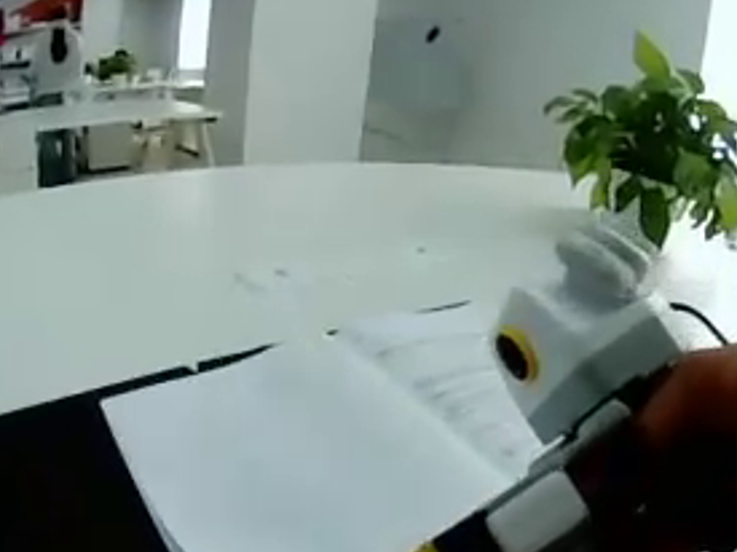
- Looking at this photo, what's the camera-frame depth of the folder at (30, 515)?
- Approximately 241 mm
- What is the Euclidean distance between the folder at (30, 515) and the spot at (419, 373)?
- Approximately 279 mm
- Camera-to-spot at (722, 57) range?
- Approximately 2089 mm
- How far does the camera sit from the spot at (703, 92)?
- Approximately 885 mm
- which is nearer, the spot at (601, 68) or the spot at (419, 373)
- The spot at (419, 373)
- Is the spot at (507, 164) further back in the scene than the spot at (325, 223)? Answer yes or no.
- Yes
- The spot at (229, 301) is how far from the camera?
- Approximately 514 mm
